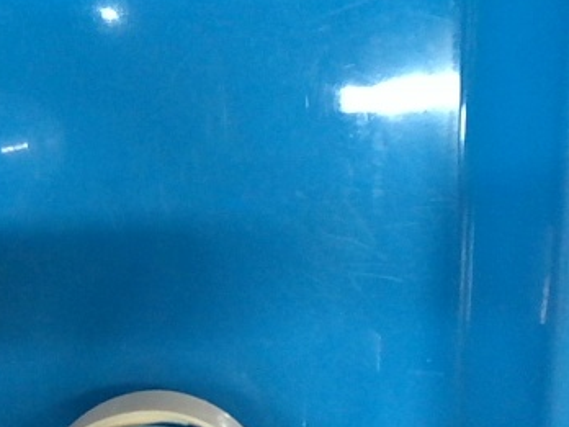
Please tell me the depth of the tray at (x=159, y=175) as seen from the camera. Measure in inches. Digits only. 6.1
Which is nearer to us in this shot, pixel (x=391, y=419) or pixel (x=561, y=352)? pixel (x=561, y=352)
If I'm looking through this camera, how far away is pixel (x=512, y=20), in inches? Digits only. 5.7
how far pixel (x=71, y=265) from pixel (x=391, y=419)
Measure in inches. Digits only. 3.5
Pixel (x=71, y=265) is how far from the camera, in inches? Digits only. 6.1
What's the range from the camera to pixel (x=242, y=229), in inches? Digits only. 6.2
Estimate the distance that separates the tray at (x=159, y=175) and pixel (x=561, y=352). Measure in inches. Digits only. 3.8
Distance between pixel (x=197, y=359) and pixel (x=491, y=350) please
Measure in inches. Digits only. 2.7
